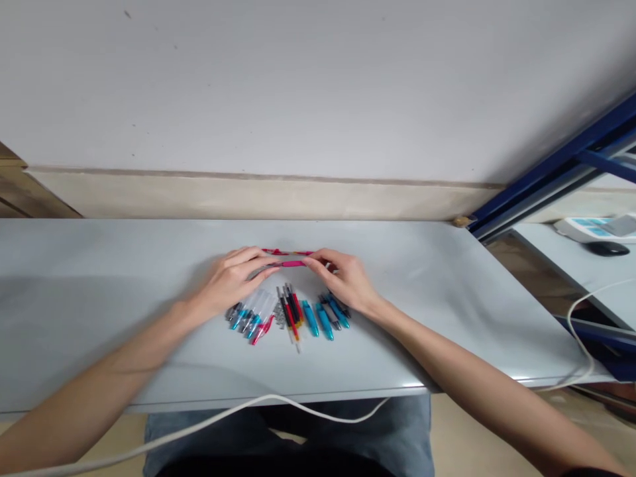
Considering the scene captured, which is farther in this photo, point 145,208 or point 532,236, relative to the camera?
point 532,236

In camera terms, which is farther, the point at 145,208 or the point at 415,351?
the point at 145,208

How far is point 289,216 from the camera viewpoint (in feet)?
1.537

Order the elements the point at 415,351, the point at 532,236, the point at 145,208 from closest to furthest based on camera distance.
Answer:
the point at 415,351 < the point at 145,208 < the point at 532,236

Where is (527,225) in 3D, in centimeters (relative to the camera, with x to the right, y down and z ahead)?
(55.7, -4.8, 63.8)

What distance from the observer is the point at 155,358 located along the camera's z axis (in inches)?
8.76

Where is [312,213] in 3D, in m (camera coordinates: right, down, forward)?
(-0.014, -0.076, 0.474)

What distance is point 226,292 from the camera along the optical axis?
10.29 inches

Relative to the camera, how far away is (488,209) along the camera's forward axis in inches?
20.09

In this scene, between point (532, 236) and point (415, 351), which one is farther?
point (532, 236)

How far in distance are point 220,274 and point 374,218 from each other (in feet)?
1.251

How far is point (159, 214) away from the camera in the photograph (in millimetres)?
410

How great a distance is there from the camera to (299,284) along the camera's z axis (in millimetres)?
358

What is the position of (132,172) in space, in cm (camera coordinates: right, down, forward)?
(-34.0, -16.0, 34.6)

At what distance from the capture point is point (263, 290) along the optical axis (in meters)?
0.341

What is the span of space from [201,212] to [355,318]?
394 millimetres

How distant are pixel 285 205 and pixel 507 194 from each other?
0.457 metres

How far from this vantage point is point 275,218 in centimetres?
46.6

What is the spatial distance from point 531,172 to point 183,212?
0.683 metres

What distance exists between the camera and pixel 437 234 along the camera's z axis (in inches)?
19.90

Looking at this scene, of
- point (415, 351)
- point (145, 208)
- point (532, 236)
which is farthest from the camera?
point (532, 236)

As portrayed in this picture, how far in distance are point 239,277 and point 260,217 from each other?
23.3 centimetres

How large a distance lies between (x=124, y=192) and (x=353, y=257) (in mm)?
454
